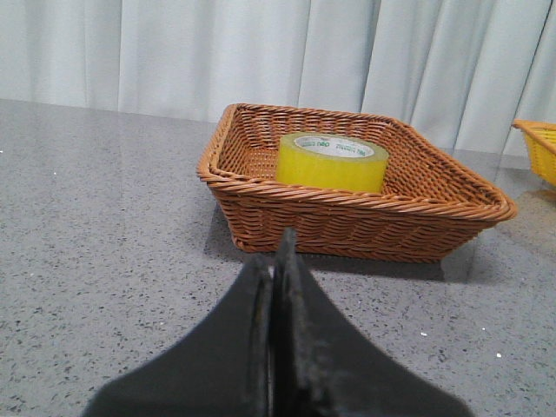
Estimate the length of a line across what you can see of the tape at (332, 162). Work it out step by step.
Real size ≈ 10.5 cm
Edge pixels: (278, 155), (385, 168)
Size in the image = sqrt((385 - 278)^2 + (168 - 155)^2) = 108 px
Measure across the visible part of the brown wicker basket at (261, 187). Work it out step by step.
Real size ≈ 23.9 cm
Edge pixels: (197, 174), (507, 197)
Size in the image = sqrt((507 - 197)^2 + (197 - 174)^2) = 311 px
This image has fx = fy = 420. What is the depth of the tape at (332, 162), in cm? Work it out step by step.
Depth = focal length * real size / size in the image = 420 * 10.5 / 108 = 40.8 cm
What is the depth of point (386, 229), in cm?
31.6
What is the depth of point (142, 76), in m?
0.743
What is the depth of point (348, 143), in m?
0.469
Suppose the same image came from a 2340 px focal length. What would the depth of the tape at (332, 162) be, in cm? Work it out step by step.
Depth = focal length * real size / size in the image = 2340 * 10.5 / 108 = 227.5 cm
